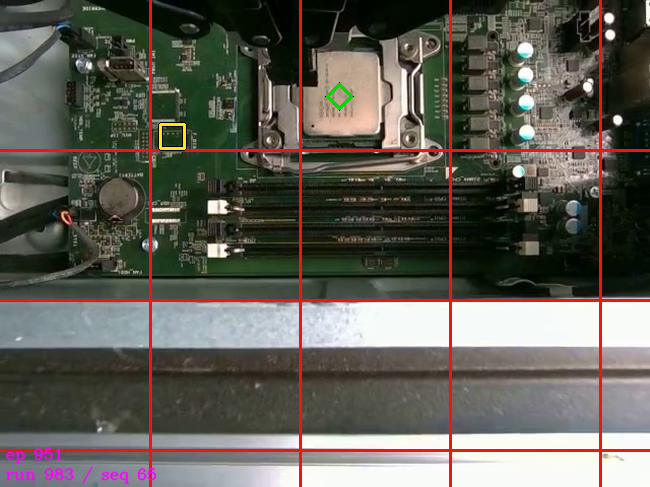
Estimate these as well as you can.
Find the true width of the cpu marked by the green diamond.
4.5 cm.
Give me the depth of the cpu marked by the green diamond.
19.9 cm.
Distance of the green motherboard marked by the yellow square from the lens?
20.8 cm.
